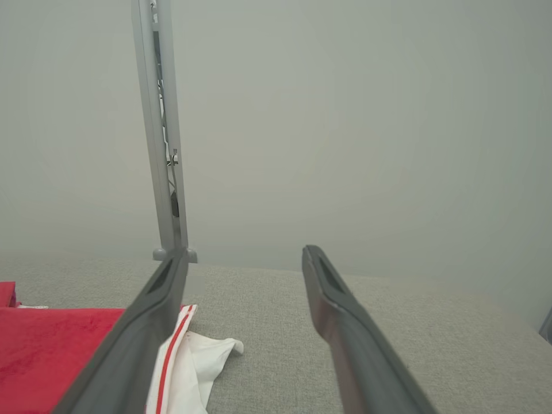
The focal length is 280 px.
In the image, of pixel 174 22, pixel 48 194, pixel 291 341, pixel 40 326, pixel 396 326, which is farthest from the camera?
pixel 48 194

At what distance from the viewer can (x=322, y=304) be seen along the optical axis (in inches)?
3.32

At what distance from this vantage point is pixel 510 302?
736mm

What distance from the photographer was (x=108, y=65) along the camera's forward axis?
58.0 cm

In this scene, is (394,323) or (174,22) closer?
(394,323)

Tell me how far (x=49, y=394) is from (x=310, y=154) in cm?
58.1

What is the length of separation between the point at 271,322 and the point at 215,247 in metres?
0.448

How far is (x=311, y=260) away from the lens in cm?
9.9

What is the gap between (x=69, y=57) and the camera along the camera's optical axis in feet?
1.879

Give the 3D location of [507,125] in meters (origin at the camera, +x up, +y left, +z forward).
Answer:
(0.158, -0.447, 0.605)

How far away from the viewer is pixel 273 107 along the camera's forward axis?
61.2 centimetres

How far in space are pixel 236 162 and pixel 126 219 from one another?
0.327 metres

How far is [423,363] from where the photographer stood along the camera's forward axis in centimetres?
27.9

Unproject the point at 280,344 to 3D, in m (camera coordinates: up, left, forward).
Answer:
(-0.139, -0.004, 0.279)

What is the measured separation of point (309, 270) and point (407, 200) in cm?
63.2

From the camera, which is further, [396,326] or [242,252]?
[242,252]

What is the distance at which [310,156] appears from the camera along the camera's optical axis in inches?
25.31

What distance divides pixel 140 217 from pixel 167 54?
0.378 m

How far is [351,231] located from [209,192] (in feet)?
1.157

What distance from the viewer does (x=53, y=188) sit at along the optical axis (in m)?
0.671

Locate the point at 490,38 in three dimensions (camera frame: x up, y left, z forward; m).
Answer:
(0.300, -0.382, 0.560)

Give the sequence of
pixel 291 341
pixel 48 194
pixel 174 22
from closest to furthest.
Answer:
pixel 291 341, pixel 174 22, pixel 48 194

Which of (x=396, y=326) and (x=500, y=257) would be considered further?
(x=500, y=257)
